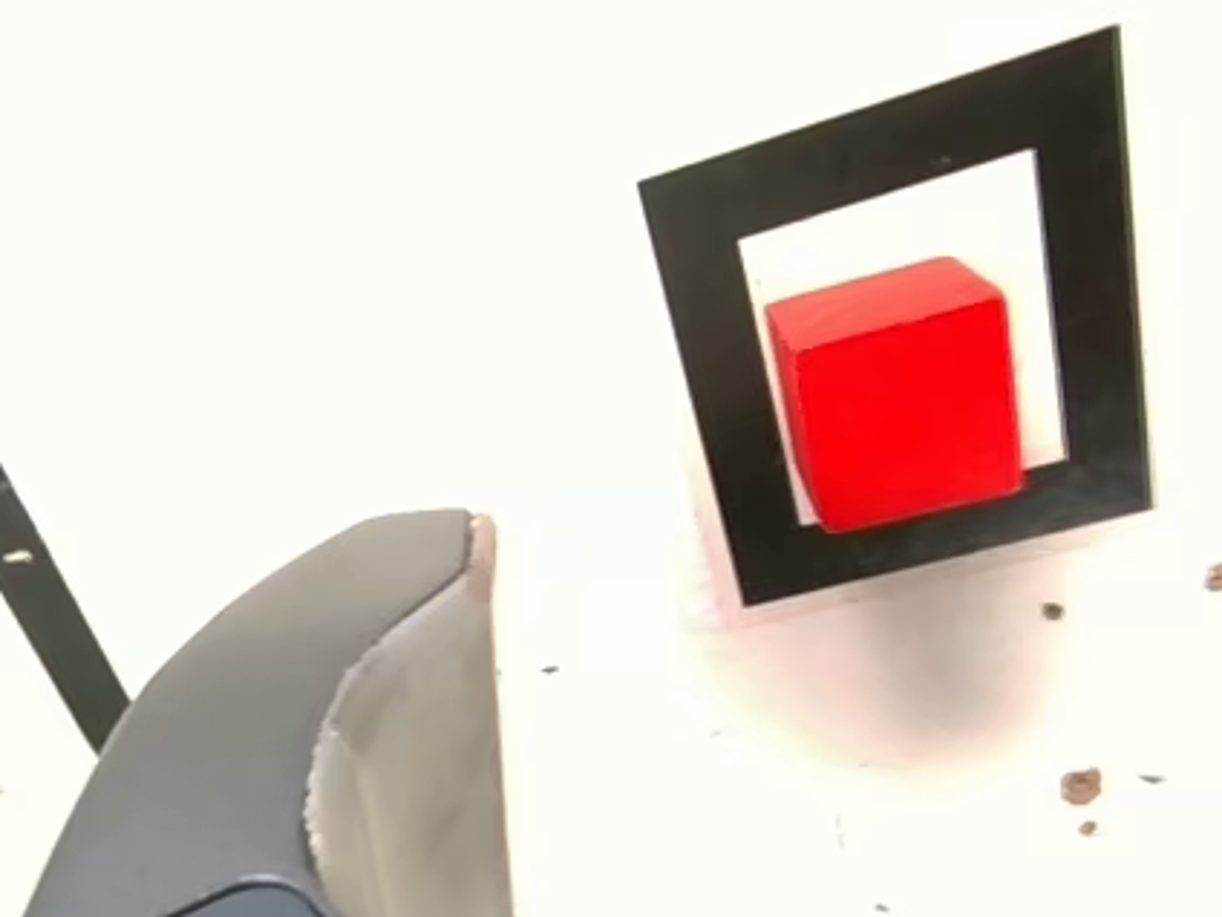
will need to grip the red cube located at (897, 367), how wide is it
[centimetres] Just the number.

4.3

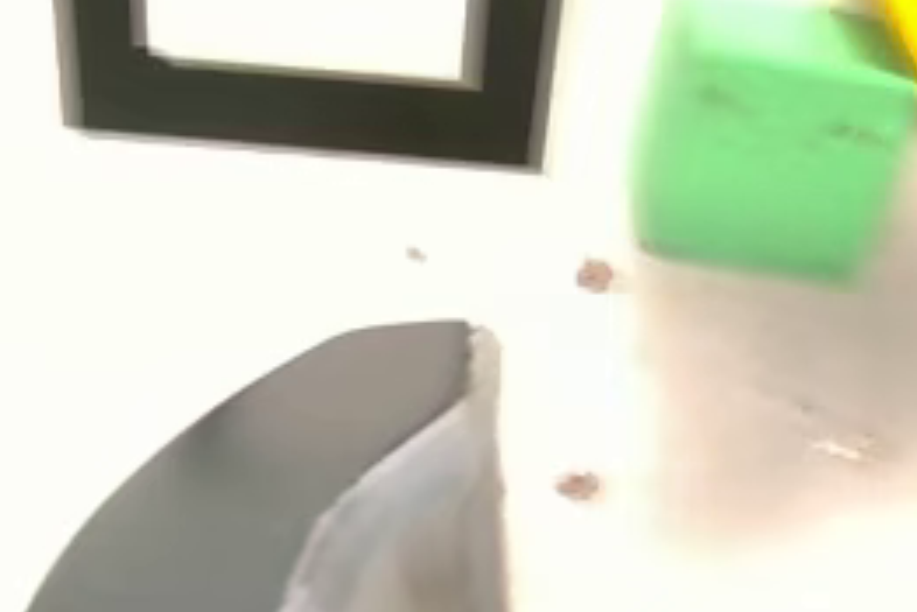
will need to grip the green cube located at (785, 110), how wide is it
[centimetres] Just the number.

4.5

